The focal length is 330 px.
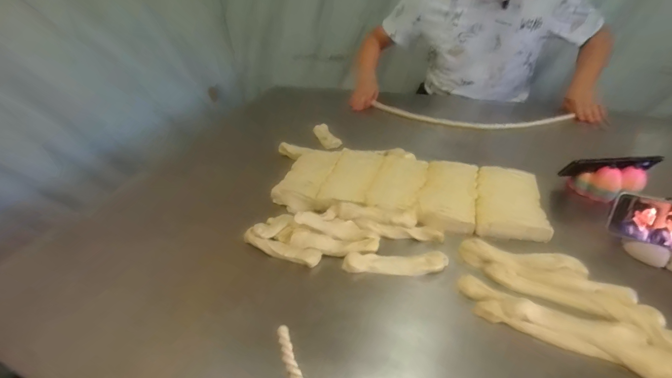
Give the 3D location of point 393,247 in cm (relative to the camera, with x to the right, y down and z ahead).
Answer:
(10.8, 11.0, 61.4)

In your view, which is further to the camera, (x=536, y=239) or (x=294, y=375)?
(x=536, y=239)

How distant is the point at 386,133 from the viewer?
1108 millimetres

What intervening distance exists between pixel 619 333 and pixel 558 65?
1386 mm

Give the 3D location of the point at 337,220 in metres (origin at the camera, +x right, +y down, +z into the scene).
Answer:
(0.002, 0.063, 0.645)

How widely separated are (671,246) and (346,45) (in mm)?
1586

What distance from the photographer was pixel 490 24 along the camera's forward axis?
1.054 m

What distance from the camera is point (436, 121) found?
104.4cm

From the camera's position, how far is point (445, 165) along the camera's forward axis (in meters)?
0.741

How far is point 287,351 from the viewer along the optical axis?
446 mm

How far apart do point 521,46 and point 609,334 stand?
975 mm

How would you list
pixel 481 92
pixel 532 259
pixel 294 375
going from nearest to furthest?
1. pixel 294 375
2. pixel 532 259
3. pixel 481 92

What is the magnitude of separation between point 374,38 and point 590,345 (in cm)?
110.2

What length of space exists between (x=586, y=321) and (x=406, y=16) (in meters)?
1.089

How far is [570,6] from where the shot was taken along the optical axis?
1006 millimetres

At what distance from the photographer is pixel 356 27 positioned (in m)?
1.710

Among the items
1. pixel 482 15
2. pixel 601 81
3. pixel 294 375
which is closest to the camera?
pixel 294 375

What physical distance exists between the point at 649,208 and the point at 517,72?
750 millimetres

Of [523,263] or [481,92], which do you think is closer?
[523,263]

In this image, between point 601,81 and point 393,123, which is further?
point 601,81

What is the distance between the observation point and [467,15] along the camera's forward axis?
107.0cm

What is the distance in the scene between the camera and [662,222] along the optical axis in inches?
20.85

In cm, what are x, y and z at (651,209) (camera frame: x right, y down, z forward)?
(51.6, 3.4, 53.6)
